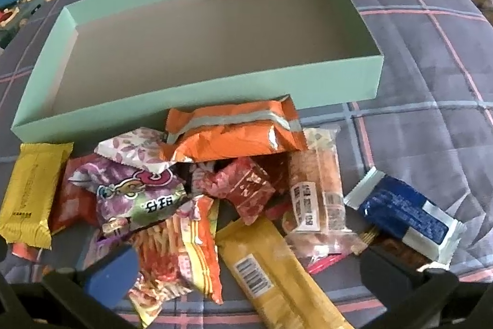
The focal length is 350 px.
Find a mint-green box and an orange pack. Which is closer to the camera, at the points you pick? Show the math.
Mint-green box: at (269, 27), depth ≈ 40.4 cm
Orange pack: at (253, 128), depth ≈ 27.2 cm
Compare the depths: 27.2 < 40.4
Answer: orange pack
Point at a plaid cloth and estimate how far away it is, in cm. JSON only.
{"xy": [457, 124], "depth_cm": 30.0}
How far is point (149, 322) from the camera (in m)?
0.224
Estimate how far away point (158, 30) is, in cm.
43.1
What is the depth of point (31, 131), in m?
0.309
